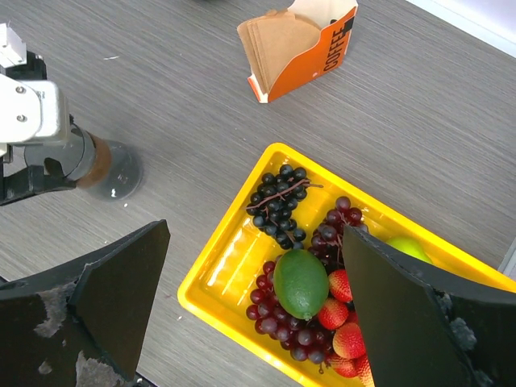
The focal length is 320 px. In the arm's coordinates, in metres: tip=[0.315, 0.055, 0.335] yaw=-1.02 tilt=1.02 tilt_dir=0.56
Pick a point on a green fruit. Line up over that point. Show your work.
Green fruit: at (301, 284)
Spot straight below the gripper: (262, 237)
Offset right in the image ≈ 0.045 m
Offset up in the image ≈ -0.052 m
Image right, in the arm's axes = (cos(yaw), sin(yaw)) = (cos(-1.02), sin(-1.02)) = (0.523, -0.852)
Image up, in the arm's axes = (-sin(yaw), cos(yaw)) = (0.852, 0.523)
Move = offset right × image right + offset up × image up = 0.045 × (0.523, -0.852) + (-0.052) × (0.852, 0.523) = (-0.021, -0.066) m
Goal = tip + move = (0.315, 0.055) + (-0.021, -0.066) = (0.294, -0.011) m
Length of the move = √((-0.021)² + (-0.066)²) = 0.069 m
Already lined up (within 0.02 m)? 0.069 ≥ 0.02, so no
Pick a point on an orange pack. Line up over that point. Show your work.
Orange pack: at (294, 44)
Spot straight below the gripper: (262, 237)
Offset right in the image ≈ 0.045 m
Offset up in the image ≈ 0.264 m
Image right, in the arm's axes = (cos(yaw), sin(yaw)) = (cos(-1.02), sin(-1.02)) = (0.523, -0.852)
Image up, in the arm's axes = (-sin(yaw), cos(yaw)) = (0.852, 0.523)
Move = offset right × image right + offset up × image up = 0.045 × (0.523, -0.852) + 0.264 × (0.852, 0.523) = (0.248, 0.100) m
Goal = tip + move = (0.315, 0.055) + (0.248, 0.100) = (0.563, 0.155) m
Length of the move = √(0.248² + 0.100²) = 0.267 m
Already lined up (within 0.02 m)? 0.267 ≥ 0.02, so no
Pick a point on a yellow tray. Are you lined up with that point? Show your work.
Yellow tray: at (215, 289)
Spot straight below the gripper: (262, 237)
Offset right in the image ≈ -0.067 m
Offset up in the image ≈ -0.075 m
Image right, in the arm's axes = (cos(yaw), sin(yaw)) = (cos(-1.02), sin(-1.02)) = (0.523, -0.852)
Image up, in the arm's axes = (-sin(yaw), cos(yaw)) = (0.852, 0.523)
Move = offset right × image right + offset up × image up = -0.067 × (0.523, -0.852) + (-0.075) × (0.852, 0.523) = (-0.099, 0.018) m
Goal = tip + move = (0.315, 0.055) + (-0.099, 0.018) = (0.216, 0.073) m
Length of the move = √((-0.099)² + 0.018²) = 0.101 m
Lined up (within 0.02 m)? 0.101 ≥ 0.02, so no
